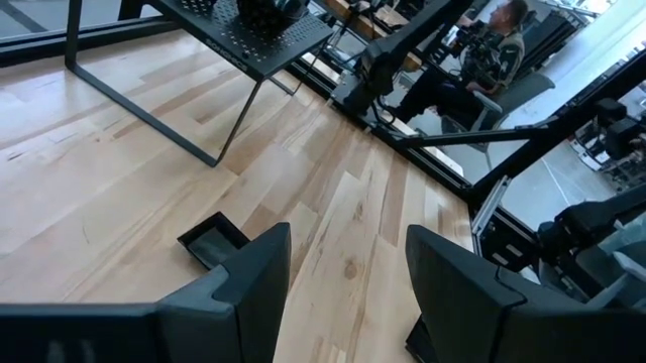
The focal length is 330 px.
Which direction and how far sideways to align the fingertips with the square plate at pixel (213, 240)? Give it in centimeters. Round it. Leave out the unit. Use signs: + is right.
Answer:
-13
Determine the axial distance between the fingertips and the square plate at pixel (213, 240). Give it in centimeters. Round it. Leave out the unit.
Answer:
22
